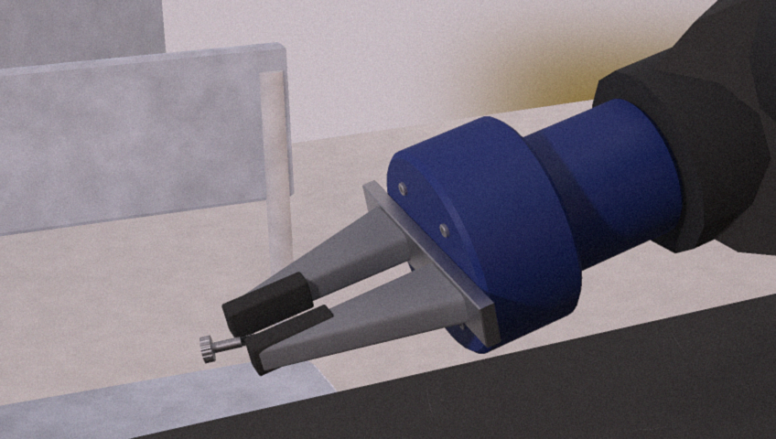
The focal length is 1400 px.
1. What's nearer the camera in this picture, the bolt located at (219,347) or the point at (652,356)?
bolt located at (219,347)
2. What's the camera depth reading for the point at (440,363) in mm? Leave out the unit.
2862
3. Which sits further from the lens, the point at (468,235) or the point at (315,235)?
point at (315,235)
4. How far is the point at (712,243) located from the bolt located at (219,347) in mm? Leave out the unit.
3163
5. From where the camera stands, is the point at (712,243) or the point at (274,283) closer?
point at (274,283)
